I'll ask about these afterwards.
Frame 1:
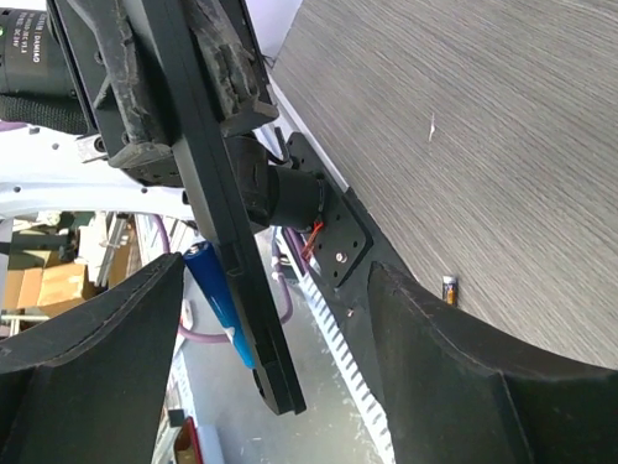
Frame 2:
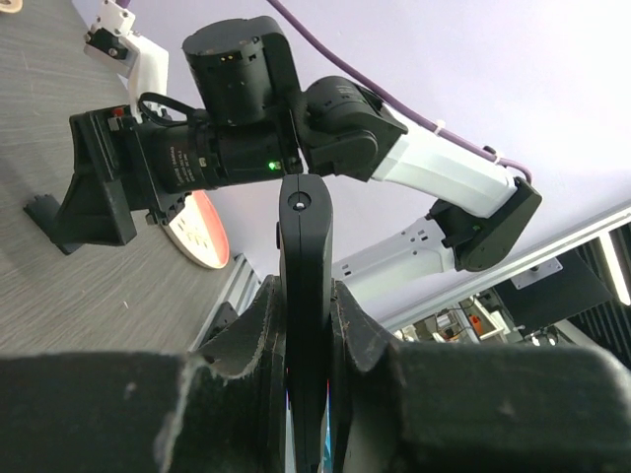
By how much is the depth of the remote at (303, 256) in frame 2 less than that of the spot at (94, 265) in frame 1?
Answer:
123.0 cm
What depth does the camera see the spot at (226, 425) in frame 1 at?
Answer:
65.6 cm
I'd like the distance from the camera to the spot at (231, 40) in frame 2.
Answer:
24.7 cm
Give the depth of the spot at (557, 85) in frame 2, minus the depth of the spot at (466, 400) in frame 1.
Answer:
65.2 cm
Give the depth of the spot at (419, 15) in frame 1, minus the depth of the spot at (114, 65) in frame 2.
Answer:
14.1 cm
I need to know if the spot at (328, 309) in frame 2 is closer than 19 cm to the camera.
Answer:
yes
